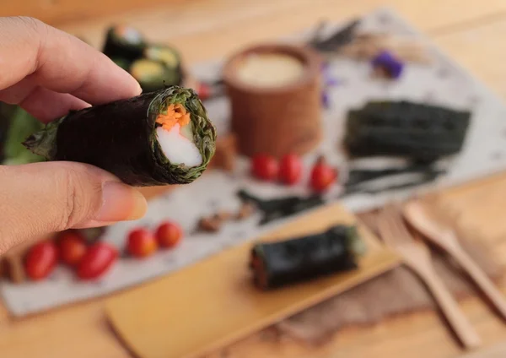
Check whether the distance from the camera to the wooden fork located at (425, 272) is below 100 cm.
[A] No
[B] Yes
[B] Yes
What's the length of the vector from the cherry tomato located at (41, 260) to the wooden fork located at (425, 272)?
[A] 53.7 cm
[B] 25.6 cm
[B] 25.6 cm
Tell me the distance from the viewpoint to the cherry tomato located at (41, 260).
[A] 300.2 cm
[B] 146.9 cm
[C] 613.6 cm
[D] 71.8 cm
[D] 71.8 cm
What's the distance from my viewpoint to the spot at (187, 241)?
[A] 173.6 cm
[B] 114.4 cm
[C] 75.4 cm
[C] 75.4 cm
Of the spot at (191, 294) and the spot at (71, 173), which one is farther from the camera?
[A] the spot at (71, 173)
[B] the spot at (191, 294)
[B] the spot at (191, 294)
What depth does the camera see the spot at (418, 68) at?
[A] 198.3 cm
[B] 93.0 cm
[B] 93.0 cm
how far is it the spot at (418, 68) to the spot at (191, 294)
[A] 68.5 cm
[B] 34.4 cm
[B] 34.4 cm
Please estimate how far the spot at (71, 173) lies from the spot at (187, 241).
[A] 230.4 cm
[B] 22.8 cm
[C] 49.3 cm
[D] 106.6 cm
[B] 22.8 cm
